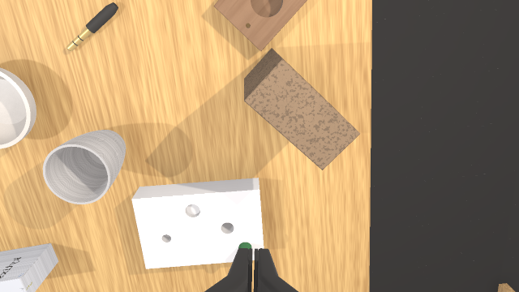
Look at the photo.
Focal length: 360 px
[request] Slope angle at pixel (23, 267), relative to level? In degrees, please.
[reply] 90°
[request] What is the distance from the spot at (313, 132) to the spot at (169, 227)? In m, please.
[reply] 0.206 m
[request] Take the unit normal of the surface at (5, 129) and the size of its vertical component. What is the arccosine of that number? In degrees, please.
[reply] 46°
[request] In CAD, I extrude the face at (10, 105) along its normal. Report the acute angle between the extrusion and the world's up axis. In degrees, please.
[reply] 0°
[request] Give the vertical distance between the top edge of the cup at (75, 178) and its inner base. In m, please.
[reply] 0.069 m
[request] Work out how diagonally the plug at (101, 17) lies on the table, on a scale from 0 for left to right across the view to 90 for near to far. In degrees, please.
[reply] 39°
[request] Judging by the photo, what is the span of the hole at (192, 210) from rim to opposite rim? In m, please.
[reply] 0.016 m
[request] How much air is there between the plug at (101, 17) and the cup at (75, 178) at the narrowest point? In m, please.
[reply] 0.080 m
